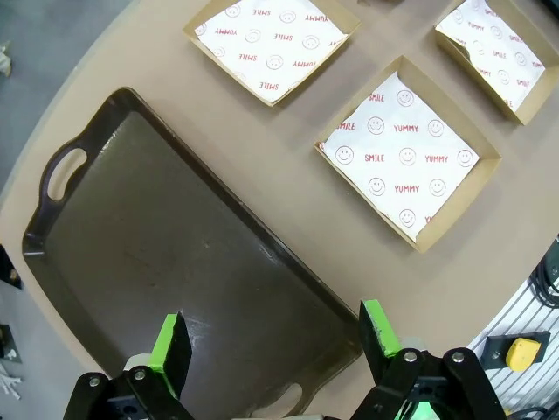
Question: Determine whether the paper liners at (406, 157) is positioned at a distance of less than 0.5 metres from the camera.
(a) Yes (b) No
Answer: a

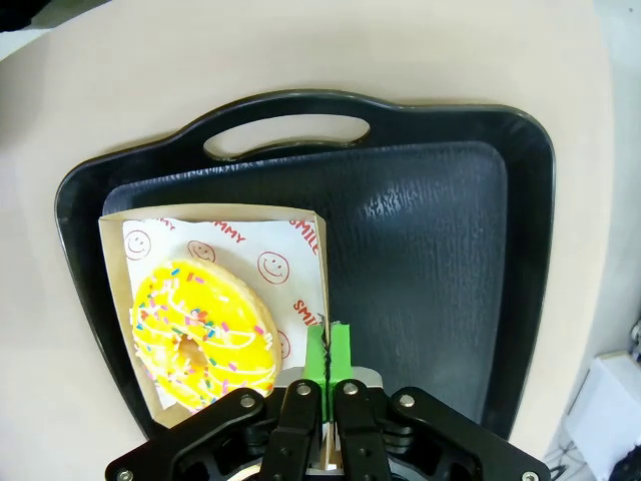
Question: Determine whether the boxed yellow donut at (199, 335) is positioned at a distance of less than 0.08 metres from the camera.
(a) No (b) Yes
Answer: a

